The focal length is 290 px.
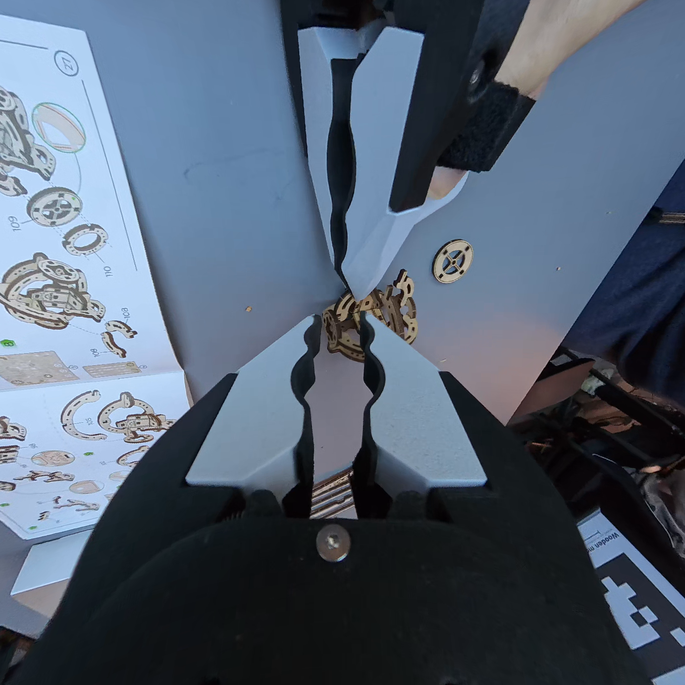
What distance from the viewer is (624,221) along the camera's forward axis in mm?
225

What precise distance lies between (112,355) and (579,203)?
1.024ft

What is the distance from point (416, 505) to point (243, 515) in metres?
0.04

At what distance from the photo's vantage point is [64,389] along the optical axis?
0.16m

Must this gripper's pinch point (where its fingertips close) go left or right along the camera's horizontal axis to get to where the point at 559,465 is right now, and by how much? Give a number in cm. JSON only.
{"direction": "right", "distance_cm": 125.3}

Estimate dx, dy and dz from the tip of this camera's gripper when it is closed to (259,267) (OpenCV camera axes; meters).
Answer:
(-0.046, -0.028, 0.008)

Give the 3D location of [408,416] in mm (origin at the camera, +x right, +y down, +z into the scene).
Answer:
(18, 20, 79)

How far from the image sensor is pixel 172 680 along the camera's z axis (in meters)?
0.04

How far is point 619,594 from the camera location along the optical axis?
58.3 centimetres

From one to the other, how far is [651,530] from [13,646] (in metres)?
1.95

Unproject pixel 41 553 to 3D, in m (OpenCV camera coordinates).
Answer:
(-0.242, 0.170, 0.231)

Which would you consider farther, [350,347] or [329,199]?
[350,347]

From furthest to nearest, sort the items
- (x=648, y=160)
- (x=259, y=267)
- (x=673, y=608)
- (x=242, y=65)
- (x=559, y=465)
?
(x=559, y=465) → (x=673, y=608) → (x=648, y=160) → (x=259, y=267) → (x=242, y=65)

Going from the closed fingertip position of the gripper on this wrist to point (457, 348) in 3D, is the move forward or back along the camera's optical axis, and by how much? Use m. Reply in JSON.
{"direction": "forward", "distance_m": 0.102}

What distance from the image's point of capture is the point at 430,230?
0.18 m

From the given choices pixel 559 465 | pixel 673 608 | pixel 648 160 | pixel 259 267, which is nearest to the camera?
pixel 259 267

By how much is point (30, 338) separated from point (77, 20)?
0.13 metres

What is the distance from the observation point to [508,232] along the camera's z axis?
0.649ft

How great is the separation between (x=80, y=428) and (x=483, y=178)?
28.3cm

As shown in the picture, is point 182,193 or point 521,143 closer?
point 182,193

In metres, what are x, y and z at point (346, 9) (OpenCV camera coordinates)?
(0.001, -0.103, 0.089)

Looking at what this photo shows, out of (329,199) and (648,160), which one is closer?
(329,199)

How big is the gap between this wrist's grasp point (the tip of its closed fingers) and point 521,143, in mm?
144

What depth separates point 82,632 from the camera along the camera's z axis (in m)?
0.04

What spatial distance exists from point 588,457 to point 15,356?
1989mm

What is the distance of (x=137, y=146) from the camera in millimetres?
117

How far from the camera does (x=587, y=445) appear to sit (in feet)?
5.02
